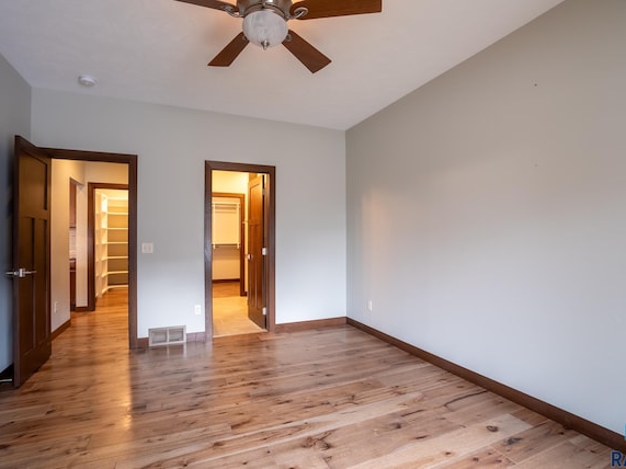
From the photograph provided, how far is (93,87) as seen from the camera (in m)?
3.26

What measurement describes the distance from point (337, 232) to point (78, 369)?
331cm

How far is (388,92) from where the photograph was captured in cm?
346

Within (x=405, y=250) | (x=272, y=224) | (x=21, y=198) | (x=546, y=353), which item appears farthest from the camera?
(x=272, y=224)

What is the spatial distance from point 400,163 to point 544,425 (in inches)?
103

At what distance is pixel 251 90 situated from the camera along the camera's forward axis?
336 centimetres

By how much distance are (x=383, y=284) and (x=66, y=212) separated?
14.1ft

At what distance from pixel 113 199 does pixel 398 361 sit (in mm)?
7895

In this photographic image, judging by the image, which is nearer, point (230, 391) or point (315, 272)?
point (230, 391)

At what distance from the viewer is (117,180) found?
560 cm

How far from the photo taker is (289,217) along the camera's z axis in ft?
14.3

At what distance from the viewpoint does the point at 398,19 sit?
228 cm

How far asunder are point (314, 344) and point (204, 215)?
2049mm

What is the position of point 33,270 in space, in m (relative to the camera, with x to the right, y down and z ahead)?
(-2.63, 0.34, 2.99)

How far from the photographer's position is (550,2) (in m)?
2.15

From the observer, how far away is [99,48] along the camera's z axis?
8.55ft

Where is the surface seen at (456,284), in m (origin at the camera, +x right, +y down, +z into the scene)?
(1.32, 0.46, 2.96)

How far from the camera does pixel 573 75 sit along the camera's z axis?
211 centimetres

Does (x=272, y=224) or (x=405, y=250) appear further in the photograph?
(x=272, y=224)

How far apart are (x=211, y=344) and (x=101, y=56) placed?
10.1 ft

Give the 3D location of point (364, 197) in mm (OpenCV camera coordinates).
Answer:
(686, -489, 4284)

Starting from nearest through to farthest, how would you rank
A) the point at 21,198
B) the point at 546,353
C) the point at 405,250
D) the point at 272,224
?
the point at 546,353
the point at 21,198
the point at 405,250
the point at 272,224

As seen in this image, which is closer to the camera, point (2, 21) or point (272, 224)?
point (2, 21)
